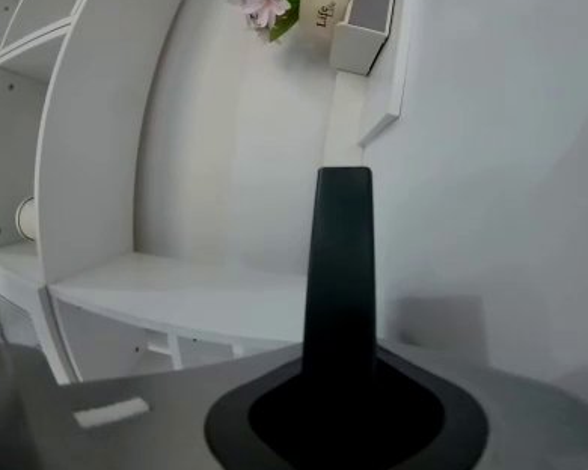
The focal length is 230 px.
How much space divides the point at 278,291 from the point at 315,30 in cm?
45.9

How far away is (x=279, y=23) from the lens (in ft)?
0.980

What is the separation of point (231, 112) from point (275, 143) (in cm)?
12.0

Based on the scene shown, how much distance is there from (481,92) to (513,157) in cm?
5.6

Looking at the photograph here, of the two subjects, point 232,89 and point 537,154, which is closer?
point 537,154

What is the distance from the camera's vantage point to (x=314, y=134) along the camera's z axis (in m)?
0.455

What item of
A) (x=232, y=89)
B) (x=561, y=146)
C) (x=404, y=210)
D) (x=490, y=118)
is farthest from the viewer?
(x=232, y=89)

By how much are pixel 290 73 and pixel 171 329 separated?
505 millimetres

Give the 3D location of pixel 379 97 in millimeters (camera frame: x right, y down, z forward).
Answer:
(115, -203, 283)

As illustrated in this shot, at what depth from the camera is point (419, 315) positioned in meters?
0.151

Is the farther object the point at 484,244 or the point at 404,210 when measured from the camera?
the point at 404,210

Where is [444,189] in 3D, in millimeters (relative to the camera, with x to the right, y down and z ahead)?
(104, -33, 135)

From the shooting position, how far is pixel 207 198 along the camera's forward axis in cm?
50.5

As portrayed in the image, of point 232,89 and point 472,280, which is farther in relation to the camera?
point 232,89

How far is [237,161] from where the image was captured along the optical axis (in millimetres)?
483

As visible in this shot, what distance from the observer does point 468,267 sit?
0.337 ft

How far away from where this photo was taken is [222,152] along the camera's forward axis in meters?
0.482

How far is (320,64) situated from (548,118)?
1.617 feet

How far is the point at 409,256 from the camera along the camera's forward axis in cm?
18.1

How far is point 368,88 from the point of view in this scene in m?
0.373

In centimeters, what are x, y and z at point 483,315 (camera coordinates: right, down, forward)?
(9.2, 4.3, 8.5)

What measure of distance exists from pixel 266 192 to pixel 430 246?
39.1 cm

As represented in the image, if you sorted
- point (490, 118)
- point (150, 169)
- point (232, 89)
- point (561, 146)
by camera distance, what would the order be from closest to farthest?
point (561, 146) → point (490, 118) → point (232, 89) → point (150, 169)
